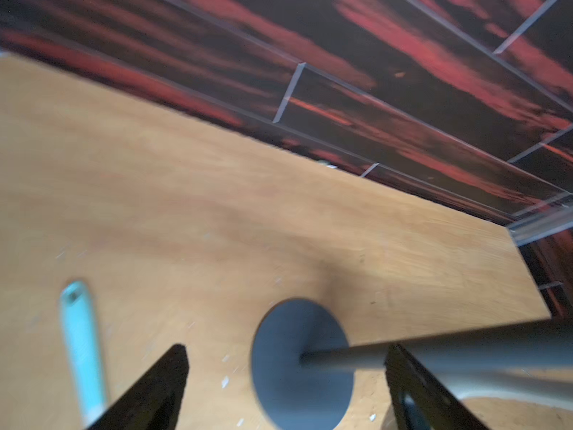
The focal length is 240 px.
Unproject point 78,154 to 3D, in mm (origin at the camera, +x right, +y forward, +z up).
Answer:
(-264, 302, 72)

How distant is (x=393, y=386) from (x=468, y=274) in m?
0.543

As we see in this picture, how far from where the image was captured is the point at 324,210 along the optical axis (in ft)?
1.407

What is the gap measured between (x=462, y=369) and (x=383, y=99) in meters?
0.352

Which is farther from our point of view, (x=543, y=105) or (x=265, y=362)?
(x=543, y=105)

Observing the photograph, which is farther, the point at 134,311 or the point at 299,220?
the point at 299,220

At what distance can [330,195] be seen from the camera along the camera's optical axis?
0.452 m

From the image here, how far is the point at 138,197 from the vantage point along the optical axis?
0.307 m

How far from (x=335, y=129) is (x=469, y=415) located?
1.368 feet

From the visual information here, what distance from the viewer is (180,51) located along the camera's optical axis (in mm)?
334

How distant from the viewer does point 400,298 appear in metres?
0.406

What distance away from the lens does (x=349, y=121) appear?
1.366ft

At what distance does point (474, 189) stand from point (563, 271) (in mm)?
298

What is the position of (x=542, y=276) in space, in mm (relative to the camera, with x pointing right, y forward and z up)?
(638, 617, -145)

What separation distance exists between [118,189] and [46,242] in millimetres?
88

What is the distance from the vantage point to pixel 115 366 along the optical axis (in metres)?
0.225

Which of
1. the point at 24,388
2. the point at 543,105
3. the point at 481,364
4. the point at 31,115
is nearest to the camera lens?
the point at 481,364

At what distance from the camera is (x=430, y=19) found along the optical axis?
296 millimetres

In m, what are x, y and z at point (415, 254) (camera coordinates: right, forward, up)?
(0.247, 0.472, -0.072)

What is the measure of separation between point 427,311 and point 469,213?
1.145 ft

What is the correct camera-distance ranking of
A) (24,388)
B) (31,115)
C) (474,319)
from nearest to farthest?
(24,388) < (31,115) < (474,319)

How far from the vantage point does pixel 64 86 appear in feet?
1.106

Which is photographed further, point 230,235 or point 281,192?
point 281,192
